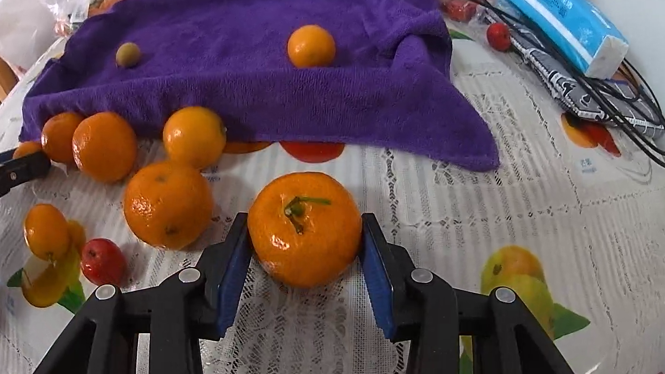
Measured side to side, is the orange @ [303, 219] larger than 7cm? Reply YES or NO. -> NO
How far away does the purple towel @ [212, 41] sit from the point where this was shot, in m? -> ~0.24m
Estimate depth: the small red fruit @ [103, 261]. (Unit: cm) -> ~10cm
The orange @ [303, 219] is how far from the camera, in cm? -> ~9cm
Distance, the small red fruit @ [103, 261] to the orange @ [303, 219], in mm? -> ~97mm
